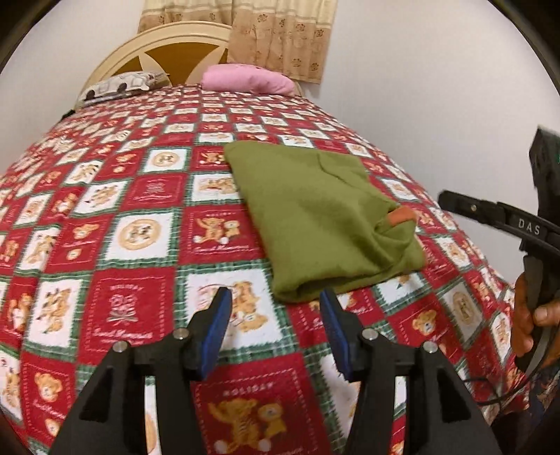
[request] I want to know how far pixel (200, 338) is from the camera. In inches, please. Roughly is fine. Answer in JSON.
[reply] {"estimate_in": 3}
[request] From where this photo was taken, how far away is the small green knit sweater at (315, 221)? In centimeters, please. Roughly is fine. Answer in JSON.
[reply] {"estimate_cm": 19}
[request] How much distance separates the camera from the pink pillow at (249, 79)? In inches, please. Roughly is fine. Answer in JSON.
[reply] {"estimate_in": 36}
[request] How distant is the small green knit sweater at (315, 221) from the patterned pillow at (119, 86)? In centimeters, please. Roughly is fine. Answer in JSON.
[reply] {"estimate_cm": 145}
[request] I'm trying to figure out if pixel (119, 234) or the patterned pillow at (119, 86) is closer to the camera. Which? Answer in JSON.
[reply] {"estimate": "pixel (119, 234)"}
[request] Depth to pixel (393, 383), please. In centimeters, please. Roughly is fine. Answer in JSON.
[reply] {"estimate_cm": 5}
